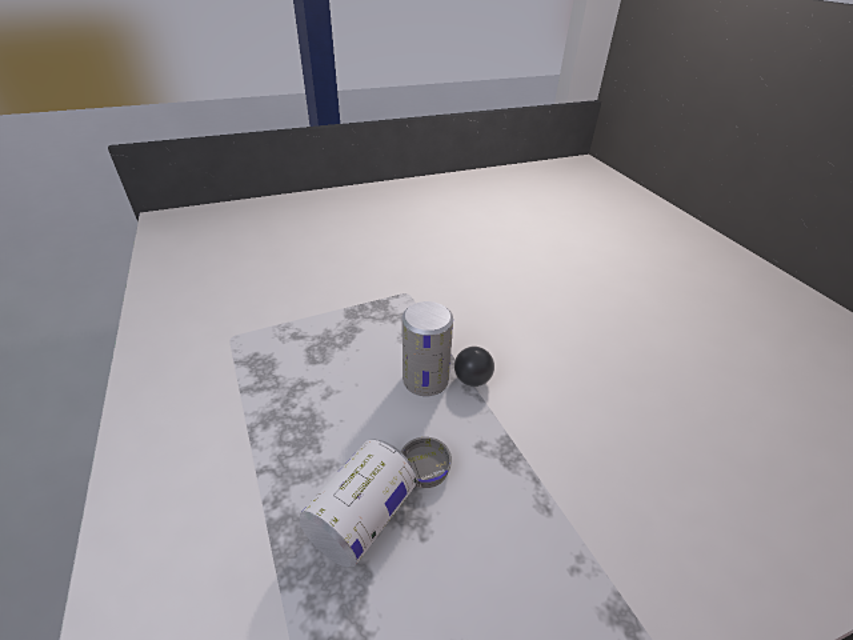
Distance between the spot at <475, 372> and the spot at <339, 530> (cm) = 27.6 cm
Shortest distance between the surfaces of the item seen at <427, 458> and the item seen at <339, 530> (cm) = 0.5 cm
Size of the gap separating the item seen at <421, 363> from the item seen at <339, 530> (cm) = 12.3 cm
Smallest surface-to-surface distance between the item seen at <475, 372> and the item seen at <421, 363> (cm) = 0.6 cm
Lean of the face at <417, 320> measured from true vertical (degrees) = 89 degrees
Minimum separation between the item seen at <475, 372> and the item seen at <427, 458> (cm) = 10.0 cm
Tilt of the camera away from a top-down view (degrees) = 50 degrees
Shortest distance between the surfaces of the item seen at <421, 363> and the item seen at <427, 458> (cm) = 7.7 cm
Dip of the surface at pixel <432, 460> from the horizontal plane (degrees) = 0 degrees
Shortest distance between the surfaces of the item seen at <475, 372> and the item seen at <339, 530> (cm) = 16.6 cm
